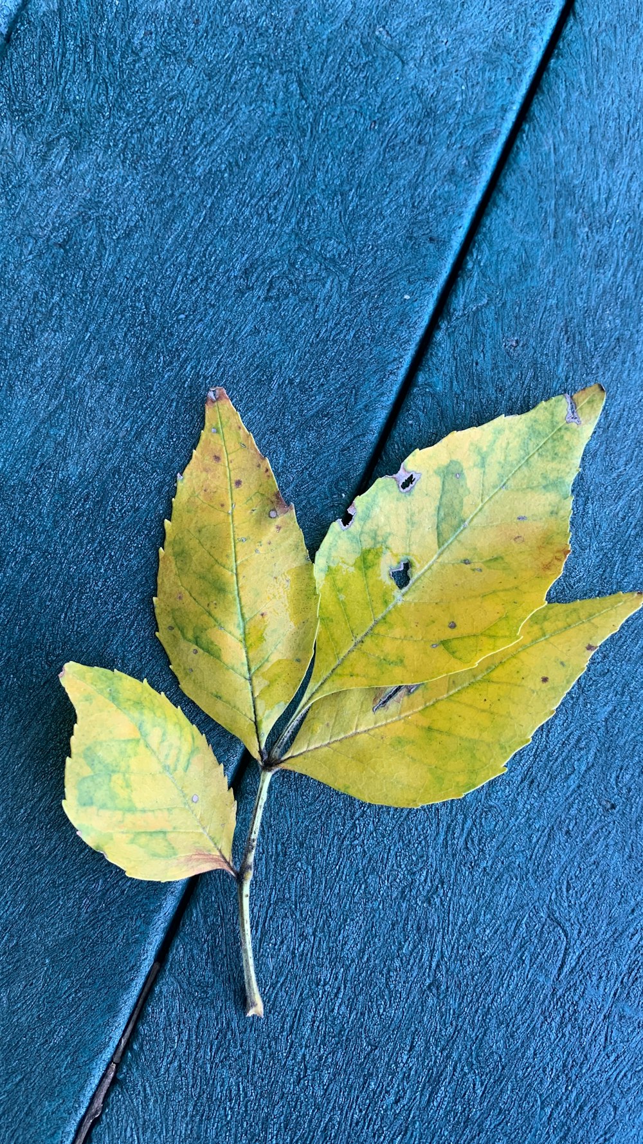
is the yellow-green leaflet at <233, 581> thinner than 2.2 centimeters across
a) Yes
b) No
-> b
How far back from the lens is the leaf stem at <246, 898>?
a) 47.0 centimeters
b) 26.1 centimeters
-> b
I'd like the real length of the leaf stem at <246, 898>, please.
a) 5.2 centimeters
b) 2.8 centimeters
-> a
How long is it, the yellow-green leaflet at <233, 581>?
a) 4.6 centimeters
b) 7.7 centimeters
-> b
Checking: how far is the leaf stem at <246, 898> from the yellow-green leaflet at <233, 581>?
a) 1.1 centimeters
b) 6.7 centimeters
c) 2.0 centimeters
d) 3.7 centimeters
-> b
